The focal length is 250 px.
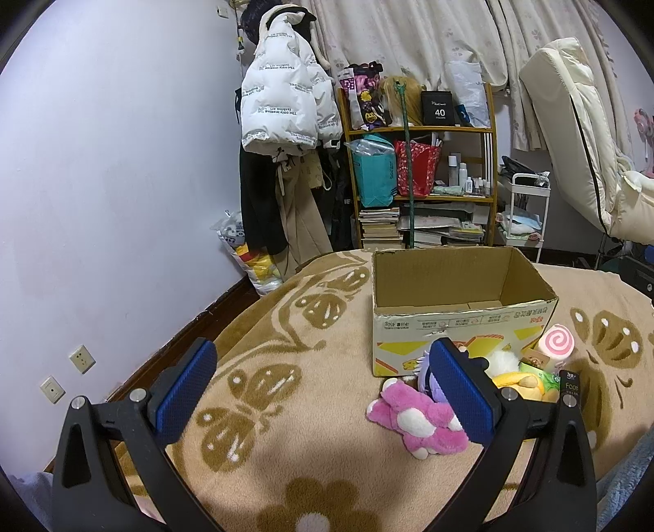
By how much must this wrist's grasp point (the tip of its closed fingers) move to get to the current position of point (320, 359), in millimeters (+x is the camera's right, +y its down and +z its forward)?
(-4, 101, 224)

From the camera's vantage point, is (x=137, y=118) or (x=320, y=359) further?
(x=137, y=118)

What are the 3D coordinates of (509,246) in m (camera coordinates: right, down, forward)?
(0.299, -0.032, 0.324)

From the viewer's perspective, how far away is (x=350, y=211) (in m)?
1.267

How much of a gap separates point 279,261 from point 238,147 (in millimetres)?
667

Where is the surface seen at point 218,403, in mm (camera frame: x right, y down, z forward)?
(-152, 196, 302)

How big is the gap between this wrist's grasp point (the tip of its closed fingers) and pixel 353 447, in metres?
0.193

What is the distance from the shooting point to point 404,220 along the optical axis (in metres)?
1.155

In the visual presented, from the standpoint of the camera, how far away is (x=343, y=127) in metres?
1.010

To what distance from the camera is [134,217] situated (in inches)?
31.18

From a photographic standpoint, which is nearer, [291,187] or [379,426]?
[379,426]

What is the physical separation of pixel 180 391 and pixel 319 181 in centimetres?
117.8

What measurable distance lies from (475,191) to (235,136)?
4.158 ft

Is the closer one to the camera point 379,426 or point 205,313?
point 379,426

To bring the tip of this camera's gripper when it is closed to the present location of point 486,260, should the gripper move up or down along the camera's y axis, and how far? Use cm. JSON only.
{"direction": "up", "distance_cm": 4.5}

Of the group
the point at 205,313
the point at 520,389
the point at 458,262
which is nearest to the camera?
the point at 520,389

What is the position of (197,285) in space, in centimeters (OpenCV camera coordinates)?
(-60.8, 8.8, 110.8)

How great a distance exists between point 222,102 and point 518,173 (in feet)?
4.727

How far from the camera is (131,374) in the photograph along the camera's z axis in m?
0.782

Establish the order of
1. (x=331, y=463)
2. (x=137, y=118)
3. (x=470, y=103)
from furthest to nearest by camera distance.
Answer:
(x=470, y=103) → (x=137, y=118) → (x=331, y=463)

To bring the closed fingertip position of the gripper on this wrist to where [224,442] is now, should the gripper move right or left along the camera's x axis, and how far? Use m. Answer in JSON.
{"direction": "left", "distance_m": 0.125}

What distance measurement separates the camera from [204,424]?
26.9 cm

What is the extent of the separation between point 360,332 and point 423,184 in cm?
89.1

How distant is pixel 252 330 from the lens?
0.469 m

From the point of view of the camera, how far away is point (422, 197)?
1.058 metres

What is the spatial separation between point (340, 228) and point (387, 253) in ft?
3.071

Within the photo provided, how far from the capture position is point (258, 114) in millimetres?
721
